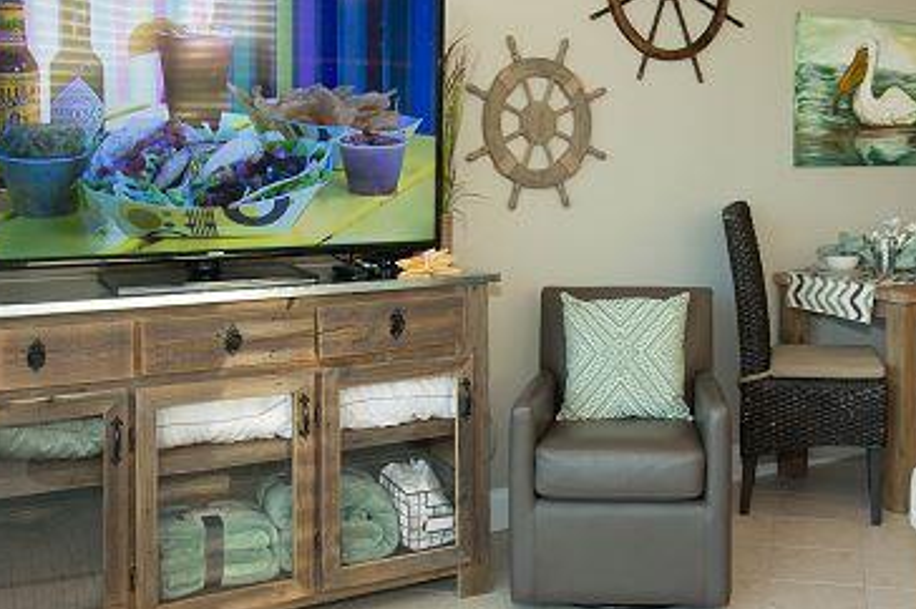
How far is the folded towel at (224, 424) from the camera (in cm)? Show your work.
Edge pixels: (155, 426), (292, 414)
True size ≈ 35.7 cm
Apparent size = √((292 - 155)² + (426 - 414)²) = 138 px
Focal length ≈ 1320 px
Depth = focal length · true size / apparent size = 1320 · 35.7 / 138 = 341.5 cm
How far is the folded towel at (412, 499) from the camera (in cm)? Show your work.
Edge pixels: (403, 458), (434, 549)
True size ≈ 27.6 cm
Apparent size = √((434 - 403)² + (549 - 458)²) = 96 px
Depth = focal length · true size / apparent size = 1320 · 27.6 / 96 = 379.5 cm
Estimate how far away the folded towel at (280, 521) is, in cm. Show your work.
Edge pixels: (282, 474), (281, 573)
True size ≈ 26.3 cm
Apparent size = √((282 - 281)² + (573 - 474)²) = 99 px
Depth = focal length · true size / apparent size = 1320 · 26.3 / 99 = 350.7 cm
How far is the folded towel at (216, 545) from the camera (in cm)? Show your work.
Edge pixels: (158, 554), (290, 554)
True size ≈ 34.3 cm
Apparent size = 290 - 158 = 132 px
Depth = focal length · true size / apparent size = 1320 · 34.3 / 132 = 343.0 cm
